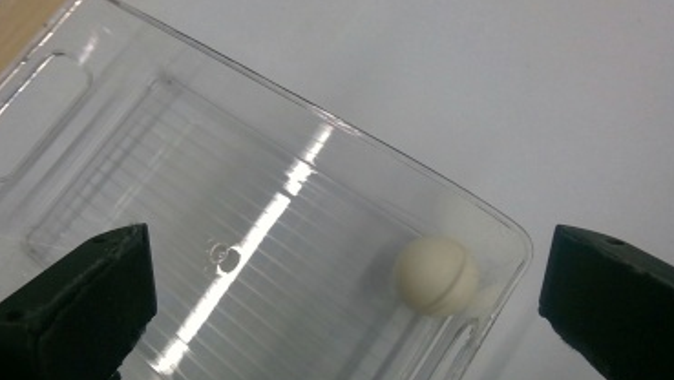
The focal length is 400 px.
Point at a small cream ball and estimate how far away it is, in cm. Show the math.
Position in the image: (433, 274)
Edges: (430, 236), (443, 317)
Size in pixels = sqrt((443 - 430)**2 + (317 - 236)**2) = 82 px
Physical size ~ 3.8 cm
Depth = focal length * physical size / size in pixels = 400 * 3.8 / 82 = 18.5 cm
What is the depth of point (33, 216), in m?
0.280
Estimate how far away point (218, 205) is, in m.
0.256
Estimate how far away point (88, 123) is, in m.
0.294
